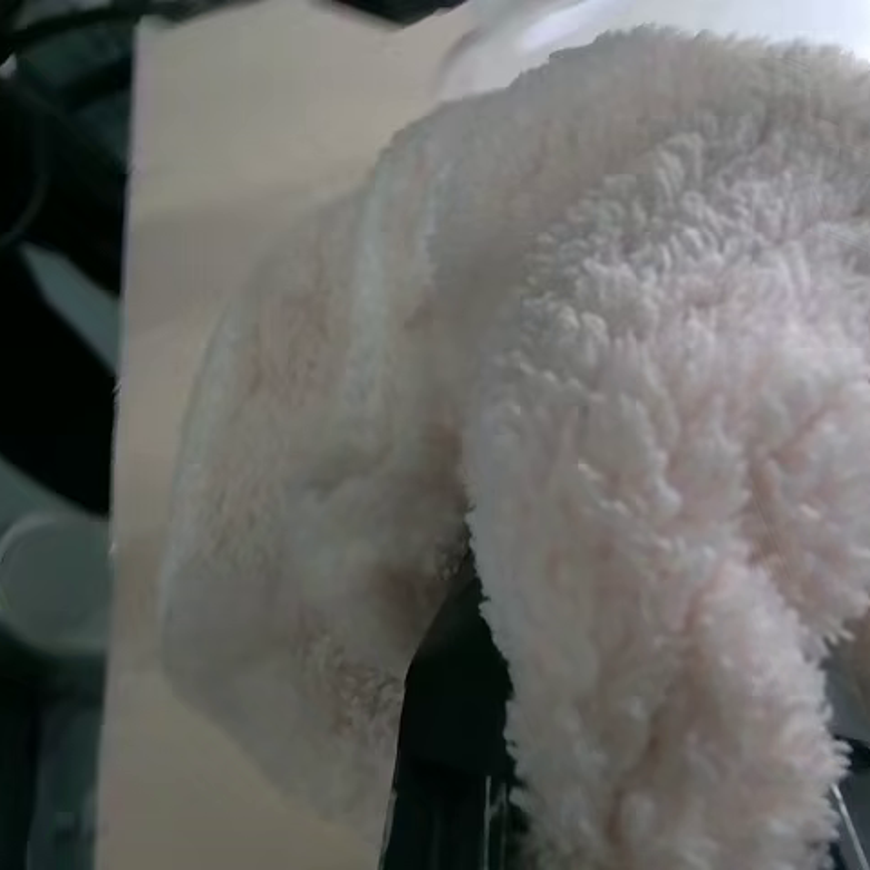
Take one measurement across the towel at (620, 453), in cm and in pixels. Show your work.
Actual size ≈ 6.7 cm
Endpoints: (515, 759), (763, 43)
Apparent size = sqrt((763 - 515)^2 + (759 - 43)^2) = 758 px
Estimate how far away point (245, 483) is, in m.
0.098
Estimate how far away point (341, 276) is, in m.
0.096
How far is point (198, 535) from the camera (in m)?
0.099
